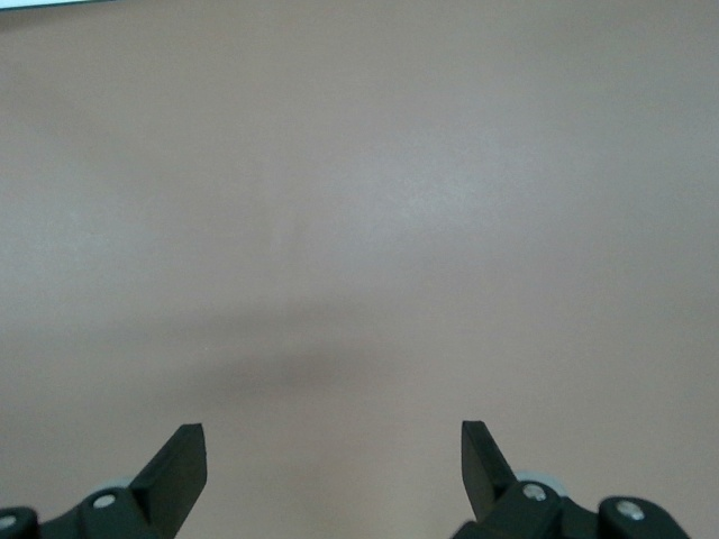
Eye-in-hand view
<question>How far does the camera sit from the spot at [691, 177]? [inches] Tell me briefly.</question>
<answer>That's 24.0 inches.</answer>
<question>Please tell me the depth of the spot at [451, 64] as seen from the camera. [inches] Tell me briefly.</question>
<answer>That's 23.9 inches.</answer>
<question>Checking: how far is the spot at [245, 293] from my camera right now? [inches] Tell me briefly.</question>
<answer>It's 25.2 inches away.</answer>
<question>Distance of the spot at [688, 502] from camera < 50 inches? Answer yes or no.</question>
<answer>yes</answer>
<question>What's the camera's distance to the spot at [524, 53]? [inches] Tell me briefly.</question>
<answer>I'd say 23.7 inches.</answer>
